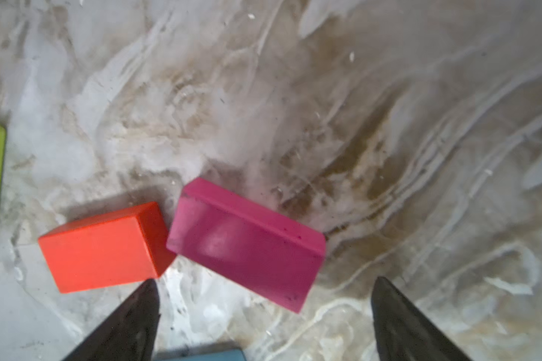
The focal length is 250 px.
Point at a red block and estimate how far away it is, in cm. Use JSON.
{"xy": [103, 250], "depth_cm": 11.4}
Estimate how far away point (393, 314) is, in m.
0.08
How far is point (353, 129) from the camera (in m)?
0.10
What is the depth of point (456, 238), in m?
0.10
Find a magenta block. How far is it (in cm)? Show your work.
Pixel: (247, 242)
Edges: (176, 211), (315, 276)
Size in the image = sqrt((315 - 176)^2 + (276 - 211)^2) = 153 px
Actual size ≈ 5.7 cm
Distance = focal length * actual size / size in the image = 250 * 5.7 / 153 = 9.3 cm
